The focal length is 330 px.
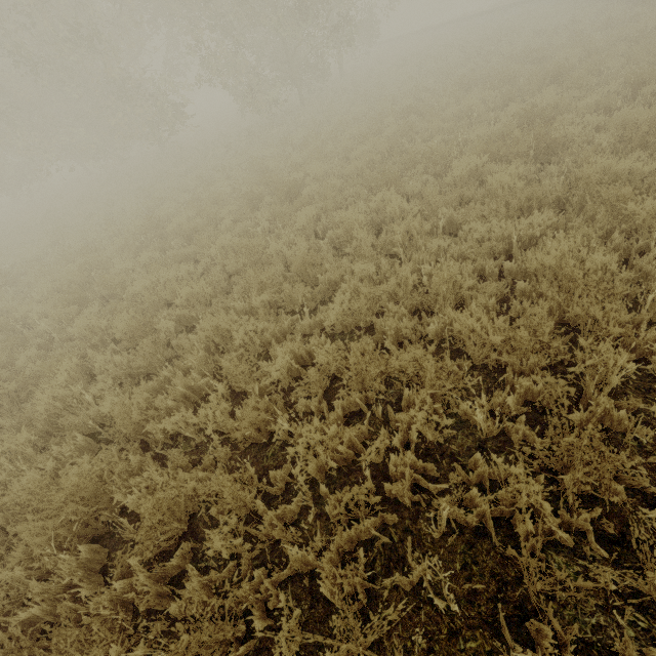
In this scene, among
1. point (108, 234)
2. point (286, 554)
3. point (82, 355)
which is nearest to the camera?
point (286, 554)

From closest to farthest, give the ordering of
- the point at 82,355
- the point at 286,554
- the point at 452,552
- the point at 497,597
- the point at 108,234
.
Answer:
the point at 497,597
the point at 452,552
the point at 286,554
the point at 82,355
the point at 108,234

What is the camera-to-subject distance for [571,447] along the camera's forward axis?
2.41 meters

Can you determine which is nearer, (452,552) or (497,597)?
(497,597)

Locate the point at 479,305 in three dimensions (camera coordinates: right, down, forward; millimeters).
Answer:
(1883, -275, 4086)

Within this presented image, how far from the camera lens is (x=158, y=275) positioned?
22.9 ft

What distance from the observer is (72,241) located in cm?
1162

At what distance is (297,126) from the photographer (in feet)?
53.0

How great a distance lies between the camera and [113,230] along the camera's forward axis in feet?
35.3

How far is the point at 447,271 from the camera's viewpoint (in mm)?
4141

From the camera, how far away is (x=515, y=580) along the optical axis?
2344 mm

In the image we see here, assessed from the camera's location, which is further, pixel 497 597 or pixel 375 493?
pixel 375 493

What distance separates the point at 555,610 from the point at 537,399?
151 cm

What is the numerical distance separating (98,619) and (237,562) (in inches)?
43.1

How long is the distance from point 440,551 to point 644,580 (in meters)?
1.28

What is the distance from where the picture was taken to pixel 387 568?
2604mm

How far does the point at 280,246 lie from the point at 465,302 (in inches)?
156

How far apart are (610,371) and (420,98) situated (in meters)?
14.5

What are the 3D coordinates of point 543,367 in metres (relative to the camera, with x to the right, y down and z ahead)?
(2.29, 0.42, 3.49)

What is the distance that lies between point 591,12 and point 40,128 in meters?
28.3

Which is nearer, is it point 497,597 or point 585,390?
point 497,597

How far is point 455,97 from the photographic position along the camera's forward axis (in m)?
11.1

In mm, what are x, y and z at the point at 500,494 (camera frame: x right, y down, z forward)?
(1285, 1239, 2439)
